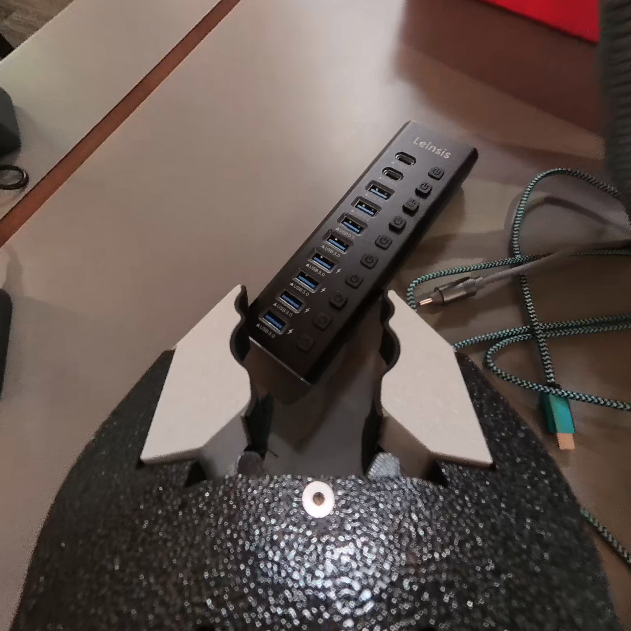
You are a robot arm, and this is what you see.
pixel <525, 34> / pixel <67, 162> distance (metres): 0.383
pixel <324, 122> distance to camera (metres): 0.203
farther one between pixel <144, 449> and pixel <525, 34>: pixel <525, 34>
depth order pixel <67, 162> vs pixel <501, 356> - farther: pixel <67, 162>
depth to pixel <87, 42> (metres): 0.258
range pixel <144, 449> to pixel <350, 481> (metres): 0.047
